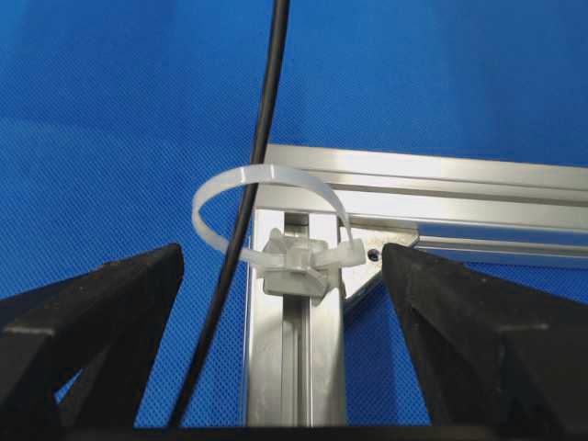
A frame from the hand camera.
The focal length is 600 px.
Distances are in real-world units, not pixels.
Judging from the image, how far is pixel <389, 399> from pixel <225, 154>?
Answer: Approximately 120 millimetres.
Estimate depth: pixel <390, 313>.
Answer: The camera is 222 millimetres from pixel <390, 313>.
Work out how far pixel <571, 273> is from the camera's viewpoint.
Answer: 241 millimetres.
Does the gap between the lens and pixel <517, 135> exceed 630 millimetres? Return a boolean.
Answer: False
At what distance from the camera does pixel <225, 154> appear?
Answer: 255 millimetres from the camera.
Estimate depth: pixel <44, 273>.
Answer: About 218 millimetres.
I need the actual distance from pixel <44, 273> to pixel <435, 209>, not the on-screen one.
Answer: Somewhere around 143 millimetres.
